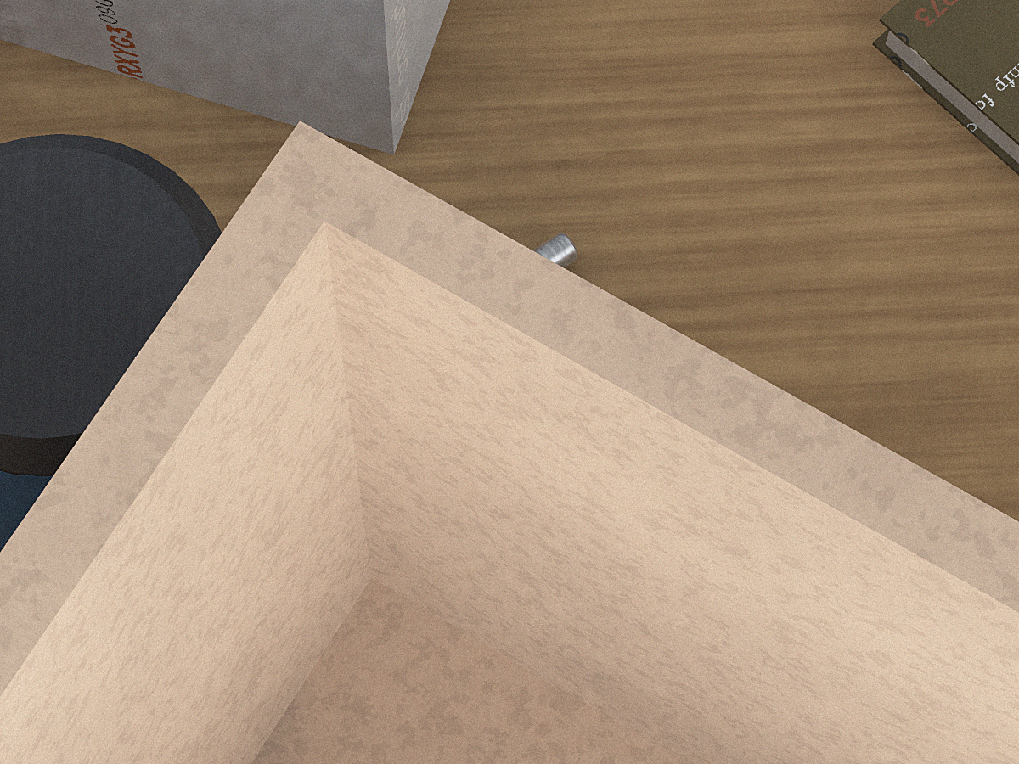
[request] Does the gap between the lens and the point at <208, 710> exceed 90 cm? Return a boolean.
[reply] False
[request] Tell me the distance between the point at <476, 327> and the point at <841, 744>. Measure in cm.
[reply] 11.4 cm
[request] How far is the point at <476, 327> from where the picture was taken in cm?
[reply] 37.1 cm
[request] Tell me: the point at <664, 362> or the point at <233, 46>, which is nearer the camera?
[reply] The point at <664, 362>
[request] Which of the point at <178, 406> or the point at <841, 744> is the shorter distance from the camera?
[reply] The point at <178, 406>
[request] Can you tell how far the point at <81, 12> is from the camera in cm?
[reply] 54.1 cm
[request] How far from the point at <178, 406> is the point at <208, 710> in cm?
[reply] 11.0 cm
